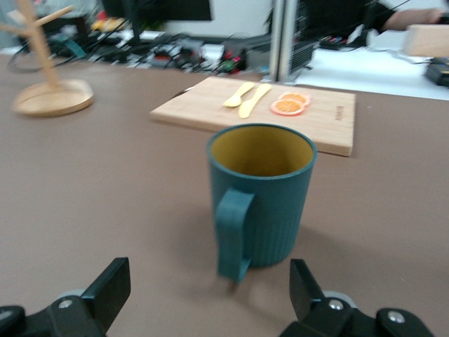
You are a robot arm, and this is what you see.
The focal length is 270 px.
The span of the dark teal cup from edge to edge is 2.8 inches.
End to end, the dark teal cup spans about 4.7 inches.
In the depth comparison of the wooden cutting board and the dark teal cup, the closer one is the dark teal cup.
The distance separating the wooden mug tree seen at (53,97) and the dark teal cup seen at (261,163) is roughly 20.3 inches.
